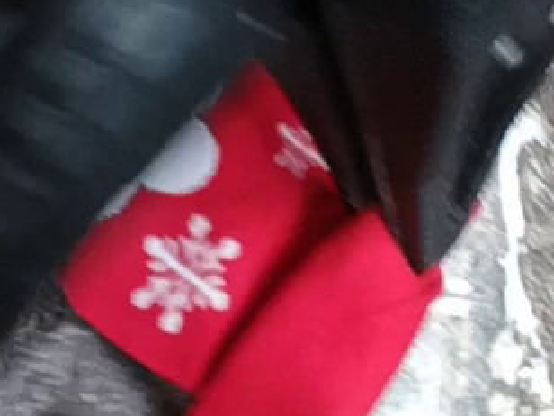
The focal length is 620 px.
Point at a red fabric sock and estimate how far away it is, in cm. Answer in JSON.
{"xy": [285, 404], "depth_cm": 11.5}
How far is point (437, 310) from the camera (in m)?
0.150
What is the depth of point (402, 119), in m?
0.096
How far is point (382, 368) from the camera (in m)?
0.120
